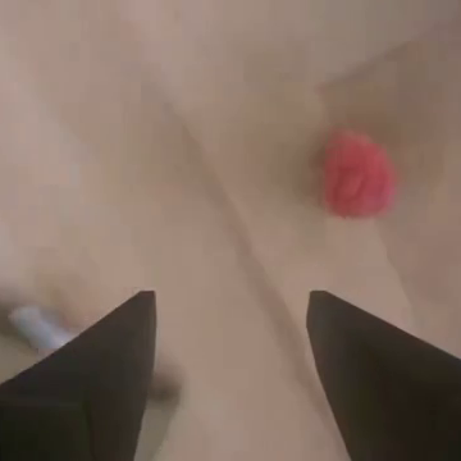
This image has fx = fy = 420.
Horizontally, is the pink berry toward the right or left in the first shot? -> right
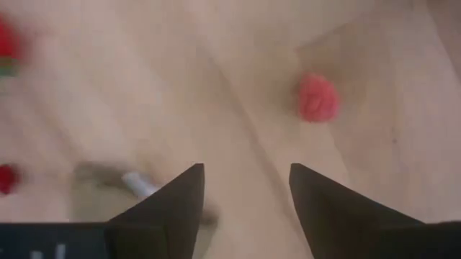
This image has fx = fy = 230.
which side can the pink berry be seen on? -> right
